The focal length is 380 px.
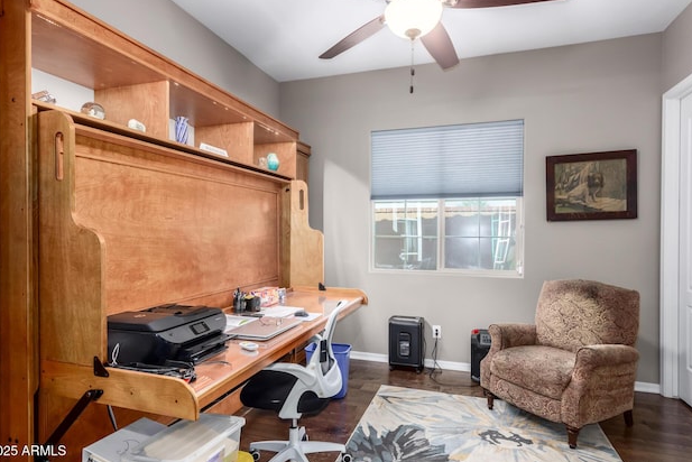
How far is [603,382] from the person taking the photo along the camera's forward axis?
222 cm

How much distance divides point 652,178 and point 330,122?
2.73 meters

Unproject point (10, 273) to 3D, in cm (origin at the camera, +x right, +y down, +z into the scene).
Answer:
(-117, 15, 134)

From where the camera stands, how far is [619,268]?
3.04 meters

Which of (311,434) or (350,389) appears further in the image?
(350,389)

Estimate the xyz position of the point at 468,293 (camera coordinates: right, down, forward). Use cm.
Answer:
(109, 55, 340)

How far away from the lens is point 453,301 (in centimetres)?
344

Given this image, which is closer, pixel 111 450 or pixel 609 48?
pixel 111 450

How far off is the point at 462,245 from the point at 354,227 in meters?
1.02

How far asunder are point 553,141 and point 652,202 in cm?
86

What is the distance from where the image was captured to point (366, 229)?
12.1ft

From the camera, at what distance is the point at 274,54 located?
3.29 m

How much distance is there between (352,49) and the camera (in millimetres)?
3214

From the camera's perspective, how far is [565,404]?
2.18m

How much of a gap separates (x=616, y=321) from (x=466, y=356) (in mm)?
1238

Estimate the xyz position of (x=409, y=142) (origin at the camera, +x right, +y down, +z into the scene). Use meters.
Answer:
(0.60, -0.83, 3.59)

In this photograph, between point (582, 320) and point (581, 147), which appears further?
point (581, 147)

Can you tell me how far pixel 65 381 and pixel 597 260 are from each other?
137 inches

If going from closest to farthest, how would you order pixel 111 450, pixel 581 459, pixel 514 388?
pixel 111 450 → pixel 581 459 → pixel 514 388

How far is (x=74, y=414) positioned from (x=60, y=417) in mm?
340

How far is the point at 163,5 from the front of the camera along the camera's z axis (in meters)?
2.41

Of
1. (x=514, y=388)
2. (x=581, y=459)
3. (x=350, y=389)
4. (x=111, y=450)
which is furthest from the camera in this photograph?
(x=350, y=389)

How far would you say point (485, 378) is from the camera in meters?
2.67
